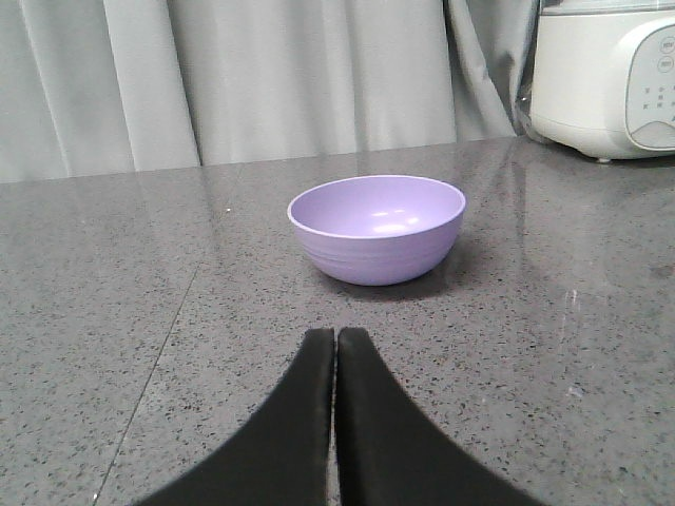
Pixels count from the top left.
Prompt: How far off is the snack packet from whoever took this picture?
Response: No snack packet in view

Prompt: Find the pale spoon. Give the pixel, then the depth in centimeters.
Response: Not in the image

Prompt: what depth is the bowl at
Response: About 44.9 cm

